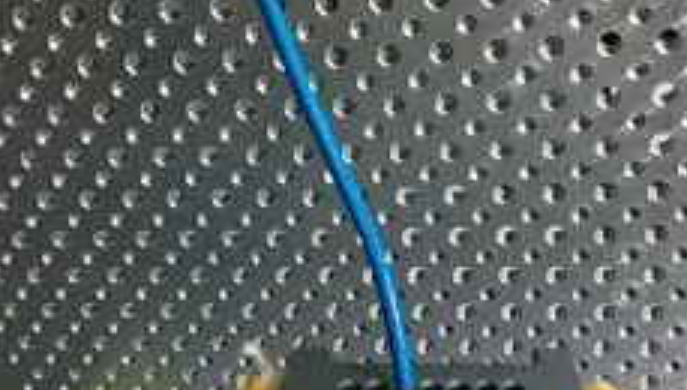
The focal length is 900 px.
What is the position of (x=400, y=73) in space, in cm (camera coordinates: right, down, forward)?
(2.2, -4.5, 34.3)

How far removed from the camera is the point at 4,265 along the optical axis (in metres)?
0.435

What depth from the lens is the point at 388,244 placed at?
384 mm

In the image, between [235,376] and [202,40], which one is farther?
[235,376]

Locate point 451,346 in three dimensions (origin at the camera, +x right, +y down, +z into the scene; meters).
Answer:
(0.049, 0.069, 0.405)

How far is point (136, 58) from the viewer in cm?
36.9

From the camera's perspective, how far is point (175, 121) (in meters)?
0.376

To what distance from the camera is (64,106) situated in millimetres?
383

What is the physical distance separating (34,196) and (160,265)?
2.38 inches

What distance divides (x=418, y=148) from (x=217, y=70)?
83 mm

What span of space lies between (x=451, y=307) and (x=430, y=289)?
0.043ft

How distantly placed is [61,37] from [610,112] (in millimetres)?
213

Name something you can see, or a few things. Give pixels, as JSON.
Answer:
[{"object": "blue cable", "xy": [328, 148]}]

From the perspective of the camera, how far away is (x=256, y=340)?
42.8 centimetres

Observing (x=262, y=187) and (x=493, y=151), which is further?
(x=262, y=187)

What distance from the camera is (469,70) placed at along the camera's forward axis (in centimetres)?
33.9

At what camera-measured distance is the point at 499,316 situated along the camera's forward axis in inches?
15.37

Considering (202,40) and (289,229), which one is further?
(289,229)
